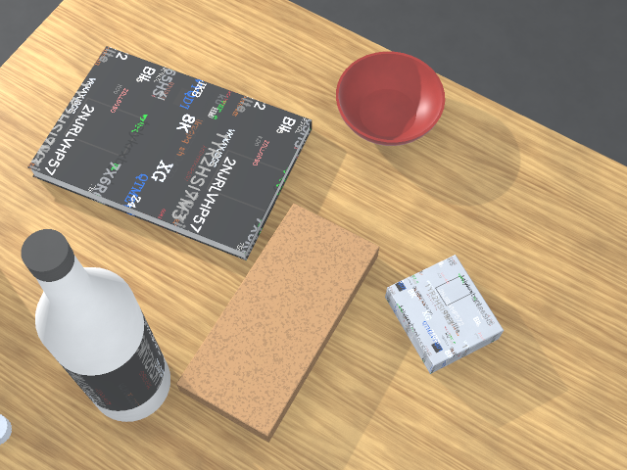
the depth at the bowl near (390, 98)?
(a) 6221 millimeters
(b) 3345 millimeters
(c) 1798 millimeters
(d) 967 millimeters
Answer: d
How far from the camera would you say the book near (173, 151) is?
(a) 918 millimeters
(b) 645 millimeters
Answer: a
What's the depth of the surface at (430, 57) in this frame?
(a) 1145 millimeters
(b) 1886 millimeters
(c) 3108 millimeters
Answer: b
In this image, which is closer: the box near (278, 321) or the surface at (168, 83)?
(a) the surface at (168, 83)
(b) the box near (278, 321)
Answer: b
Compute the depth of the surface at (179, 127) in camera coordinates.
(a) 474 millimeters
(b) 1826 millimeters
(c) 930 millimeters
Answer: c
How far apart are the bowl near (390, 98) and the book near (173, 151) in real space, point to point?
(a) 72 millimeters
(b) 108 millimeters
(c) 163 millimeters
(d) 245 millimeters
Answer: d
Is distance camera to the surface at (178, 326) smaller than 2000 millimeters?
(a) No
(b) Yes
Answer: b
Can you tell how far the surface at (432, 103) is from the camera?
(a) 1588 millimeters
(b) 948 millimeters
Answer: b
